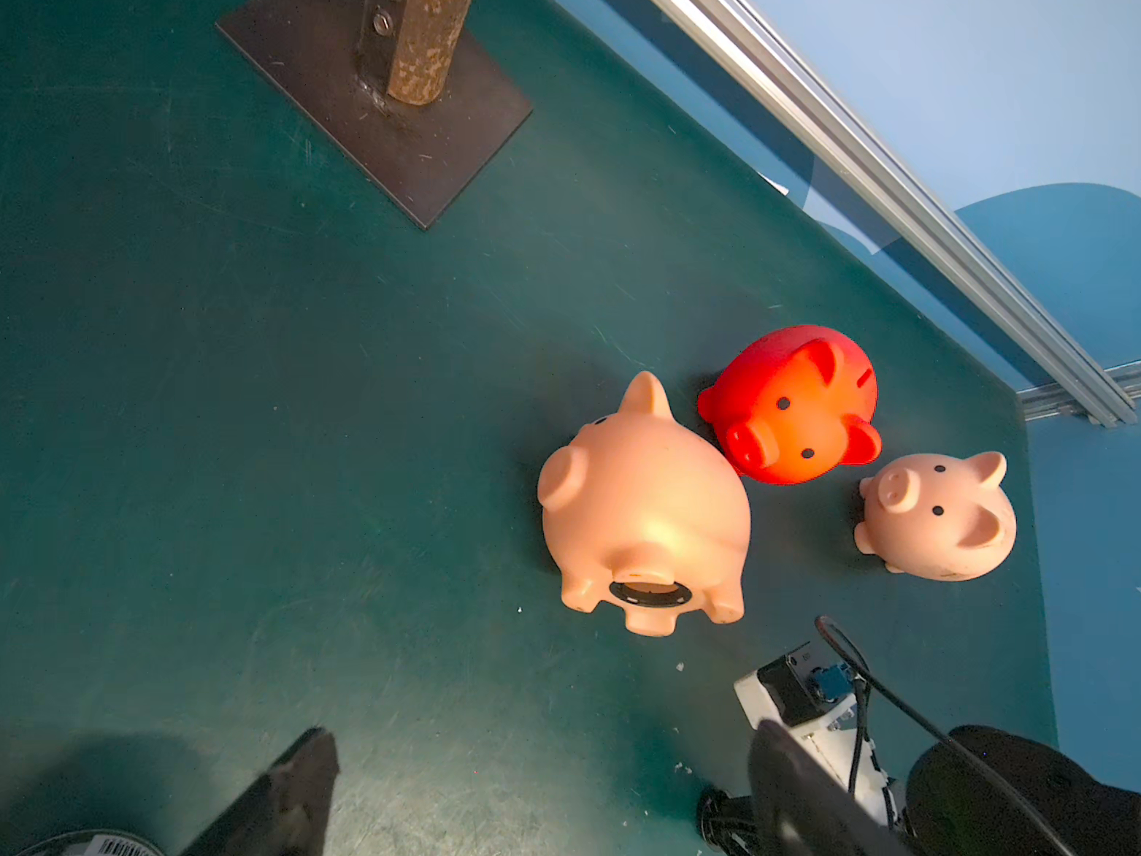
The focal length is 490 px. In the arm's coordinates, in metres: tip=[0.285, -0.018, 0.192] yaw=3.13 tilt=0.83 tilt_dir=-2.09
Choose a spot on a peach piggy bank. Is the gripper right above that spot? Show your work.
Peach piggy bank: at (647, 517)
Spot straight below the gripper: (371, 623)
Error right in the picture ≈ 0.109 m
Error up in the picture ≈ 0.048 m
Picture right, in the arm's axes = (cos(yaw), sin(yaw)) = (cos(3.13), sin(3.13)) = (-1.000, 0.012)
Picture up, in the arm's axes = (-sin(yaw), cos(yaw)) = (-0.012, -1.000)
Move = error right * picture right + error up * picture up = 0.109 * (-1.000, 0.012) + 0.048 * (-0.012, -1.000) = (-0.110, -0.047) m
Goal = tip + move = (0.285, -0.018) + (-0.110, -0.047) = (0.175, -0.065) m
Length of the move = sqrt((-0.110)^2 + (-0.047)^2) = 0.120 m
Lined up (within 0.02 m)? 0.120 >= 0.02, so no
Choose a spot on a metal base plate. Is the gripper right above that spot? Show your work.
Metal base plate: at (423, 149)
Spot straight below the gripper: (371, 623)
Error right in the picture ≈ 0.010 m
Error up in the picture ≈ 0.267 m
Picture right, in the arm's axes = (cos(yaw), sin(yaw)) = (cos(3.13), sin(3.13)) = (-1.000, 0.012)
Picture up, in the arm's axes = (-sin(yaw), cos(yaw)) = (-0.012, -1.000)
Move = error right * picture right + error up * picture up = 0.010 * (-1.000, 0.012) + 0.267 * (-0.012, -1.000) = (-0.013, -0.267) m
Goal = tip + move = (0.285, -0.018) + (-0.013, -0.267) = (0.272, -0.285) m
Length of the move = sqrt((-0.013)^2 + (-0.267)^2) = 0.267 m
Lined up (within 0.02 m)? 0.267 >= 0.02, so no
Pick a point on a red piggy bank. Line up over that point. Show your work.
Red piggy bank: at (788, 404)
Spot straight below the gripper: (371, 623)
Error right in the picture ≈ 0.242 m
Error up in the picture ≈ 0.123 m
Picture right, in the arm's axes = (cos(yaw), sin(yaw)) = (cos(3.13), sin(3.13)) = (-1.000, 0.012)
Picture up, in the arm's axes = (-sin(yaw), cos(yaw)) = (-0.012, -1.000)
Move = error right * picture right + error up * picture up = 0.242 * (-1.000, 0.012) + 0.123 * (-0.012, -1.000) = (-0.243, -0.120) m
Goal = tip + move = (0.285, -0.018) + (-0.243, -0.120) = (0.042, -0.138) m
Length of the move = sqrt((-0.243)^2 + (-0.120)^2) = 0.271 m
Lined up to begin with (within 0.02 m)? 0.271 >= 0.02, so no
